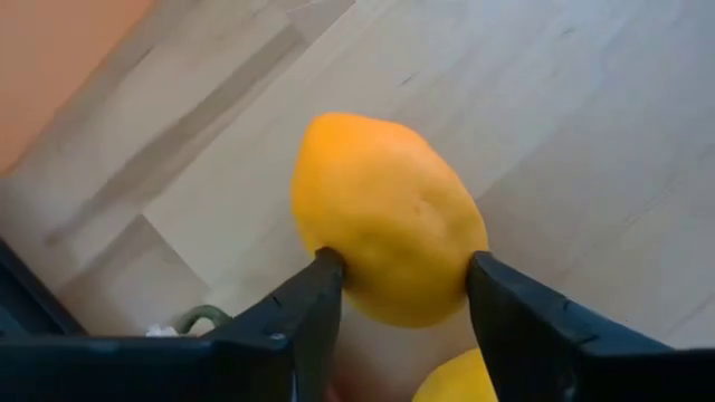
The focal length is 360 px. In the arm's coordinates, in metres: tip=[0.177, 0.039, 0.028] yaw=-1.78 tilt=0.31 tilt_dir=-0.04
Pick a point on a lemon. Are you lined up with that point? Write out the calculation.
Lemon: at (385, 218)
Where the gripper would land: (394, 267)
Offset right in the image ≈ -0.002 m
Offset up in the image ≈ 0.016 m
Image right, in the arm's axes = (cos(yaw), sin(yaw)) = (cos(-1.78), sin(-1.78)) = (-0.208, -0.978)
Image up, in the arm's axes = (-sin(yaw), cos(yaw)) = (0.978, -0.208)
Move = offset right * image right + offset up * image up = -0.002 * (-0.208, -0.978) + 0.016 * (0.978, -0.208) = (0.016, -0.001) m
Target = tip + move = (0.177, 0.039) + (0.016, -0.001) = (0.193, 0.038) m
Length of the move = sqrt(0.016^2 + (-0.001)^2) = 0.016 m
Lined up (within 0.02 m)? 0.016 < 0.02, so yes
